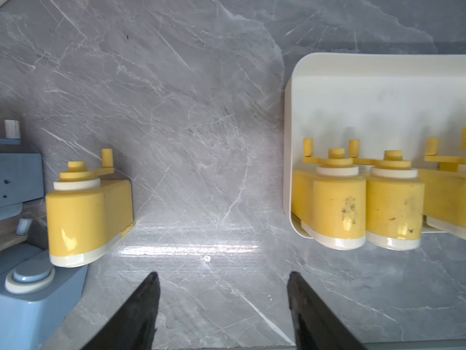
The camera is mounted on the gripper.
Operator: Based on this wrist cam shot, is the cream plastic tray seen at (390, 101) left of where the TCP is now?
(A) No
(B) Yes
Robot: A
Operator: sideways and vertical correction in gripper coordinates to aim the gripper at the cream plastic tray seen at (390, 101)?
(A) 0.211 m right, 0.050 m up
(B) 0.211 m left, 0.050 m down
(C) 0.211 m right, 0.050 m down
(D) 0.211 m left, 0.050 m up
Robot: A
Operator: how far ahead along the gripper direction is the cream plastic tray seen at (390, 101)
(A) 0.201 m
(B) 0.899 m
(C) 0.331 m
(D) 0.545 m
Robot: A
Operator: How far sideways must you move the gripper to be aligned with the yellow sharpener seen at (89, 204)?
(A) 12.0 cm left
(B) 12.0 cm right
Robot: A
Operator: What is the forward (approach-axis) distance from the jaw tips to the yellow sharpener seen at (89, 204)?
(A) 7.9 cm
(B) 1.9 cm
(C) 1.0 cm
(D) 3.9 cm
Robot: A
